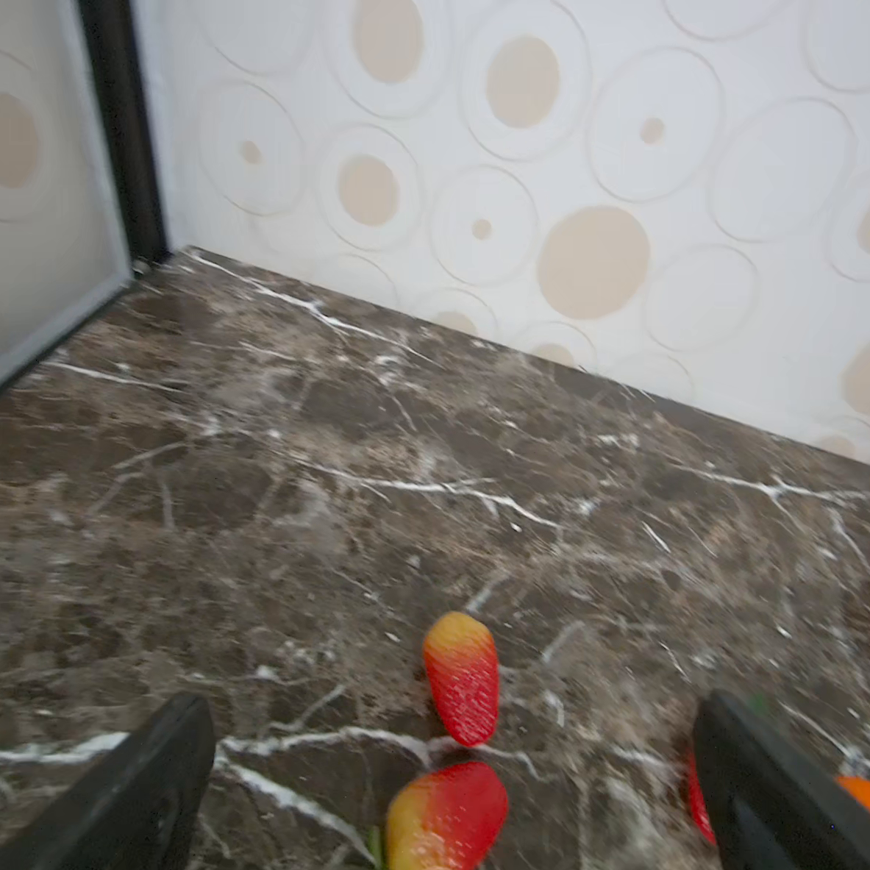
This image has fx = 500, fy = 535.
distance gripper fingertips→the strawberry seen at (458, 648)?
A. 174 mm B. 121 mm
A
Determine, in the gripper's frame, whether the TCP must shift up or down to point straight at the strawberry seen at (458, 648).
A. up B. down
B
